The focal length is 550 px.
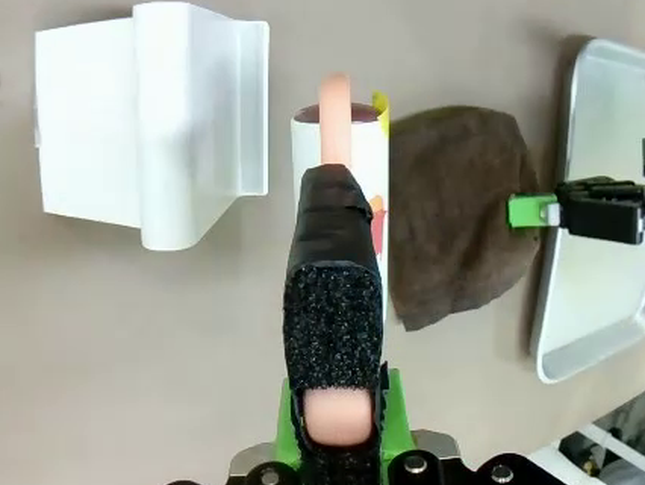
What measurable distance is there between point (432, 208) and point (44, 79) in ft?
0.937

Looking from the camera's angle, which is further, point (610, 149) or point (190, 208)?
point (610, 149)

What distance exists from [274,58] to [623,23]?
41.7cm

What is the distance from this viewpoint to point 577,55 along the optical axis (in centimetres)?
44.6

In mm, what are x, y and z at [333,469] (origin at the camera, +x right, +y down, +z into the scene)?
(2, 48, 110)

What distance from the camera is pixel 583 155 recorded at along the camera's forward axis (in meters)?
0.519

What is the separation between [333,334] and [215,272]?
257 mm

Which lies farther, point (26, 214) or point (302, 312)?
point (26, 214)

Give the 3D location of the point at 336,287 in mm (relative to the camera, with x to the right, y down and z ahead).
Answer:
(3, 8, 103)

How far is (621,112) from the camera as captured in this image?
539 mm

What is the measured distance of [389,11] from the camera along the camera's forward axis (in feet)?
1.189

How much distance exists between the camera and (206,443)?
38.6cm

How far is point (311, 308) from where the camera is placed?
0.104 meters

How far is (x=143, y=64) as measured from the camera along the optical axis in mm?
212

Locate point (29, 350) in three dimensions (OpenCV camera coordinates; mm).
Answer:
(-181, 65, 301)

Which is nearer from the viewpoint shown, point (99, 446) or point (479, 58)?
point (99, 446)

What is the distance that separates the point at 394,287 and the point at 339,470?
0.315 metres

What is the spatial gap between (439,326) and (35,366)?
33.1cm

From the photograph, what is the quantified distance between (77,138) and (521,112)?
0.365 m

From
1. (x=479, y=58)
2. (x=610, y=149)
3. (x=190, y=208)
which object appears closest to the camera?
(x=190, y=208)

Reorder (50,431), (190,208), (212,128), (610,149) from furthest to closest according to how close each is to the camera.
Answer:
1. (610,149)
2. (50,431)
3. (212,128)
4. (190,208)

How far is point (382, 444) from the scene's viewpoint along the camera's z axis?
0.115 meters

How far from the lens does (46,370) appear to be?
0.309 metres
